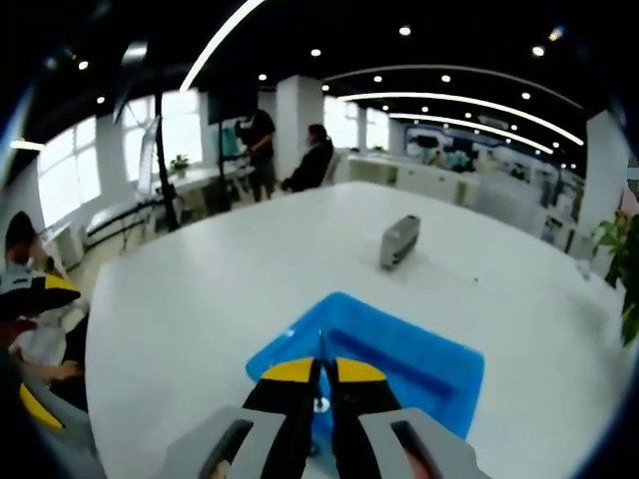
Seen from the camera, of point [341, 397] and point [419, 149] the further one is point [419, 149].
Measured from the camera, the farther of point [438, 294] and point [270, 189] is point [270, 189].
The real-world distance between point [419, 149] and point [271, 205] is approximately 4.775 meters.
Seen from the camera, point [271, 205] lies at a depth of 0.697 meters.
